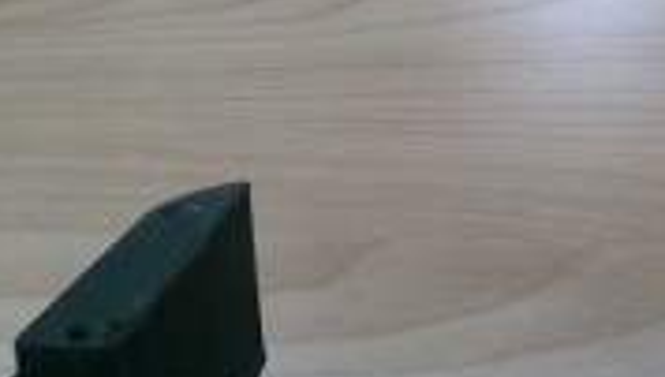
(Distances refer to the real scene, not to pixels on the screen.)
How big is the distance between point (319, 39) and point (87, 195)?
8.1 centimetres

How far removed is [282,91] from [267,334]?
3.09 inches

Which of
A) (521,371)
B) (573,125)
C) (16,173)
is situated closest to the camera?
(521,371)

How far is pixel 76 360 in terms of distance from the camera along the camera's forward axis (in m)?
0.070

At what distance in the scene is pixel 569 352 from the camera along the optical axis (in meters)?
0.177

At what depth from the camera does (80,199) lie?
23.1 cm

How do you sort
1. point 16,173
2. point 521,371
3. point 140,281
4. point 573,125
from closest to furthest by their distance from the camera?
1. point 140,281
2. point 521,371
3. point 573,125
4. point 16,173

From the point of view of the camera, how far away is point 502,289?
0.191 metres

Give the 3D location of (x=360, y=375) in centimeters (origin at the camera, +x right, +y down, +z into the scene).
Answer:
(0.7, 4.2, 18.5)

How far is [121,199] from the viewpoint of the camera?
0.228m

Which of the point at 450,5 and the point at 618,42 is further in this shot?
the point at 450,5

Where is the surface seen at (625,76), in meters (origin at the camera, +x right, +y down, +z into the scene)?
(0.085, -0.033, 0.225)

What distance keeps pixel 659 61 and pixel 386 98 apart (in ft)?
0.265

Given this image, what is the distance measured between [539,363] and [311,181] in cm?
7.9

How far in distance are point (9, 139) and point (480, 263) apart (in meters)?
0.140

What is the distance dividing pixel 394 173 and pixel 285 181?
0.029 m

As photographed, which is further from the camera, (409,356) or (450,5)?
(450,5)

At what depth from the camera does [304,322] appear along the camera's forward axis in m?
0.195

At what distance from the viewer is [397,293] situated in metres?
0.195

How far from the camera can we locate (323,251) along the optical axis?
207 millimetres

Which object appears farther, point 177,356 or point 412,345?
point 412,345

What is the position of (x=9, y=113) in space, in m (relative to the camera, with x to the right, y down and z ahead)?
(-0.092, -0.022, 0.256)

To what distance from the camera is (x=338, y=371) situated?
18.6 centimetres
